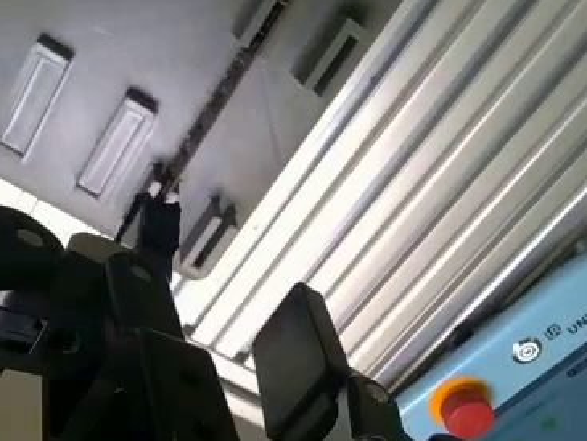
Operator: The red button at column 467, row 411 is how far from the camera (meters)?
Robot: Roughly 0.368 meters from the viewpoint.
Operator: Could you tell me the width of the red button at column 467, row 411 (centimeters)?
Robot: 2.6 centimeters or so.
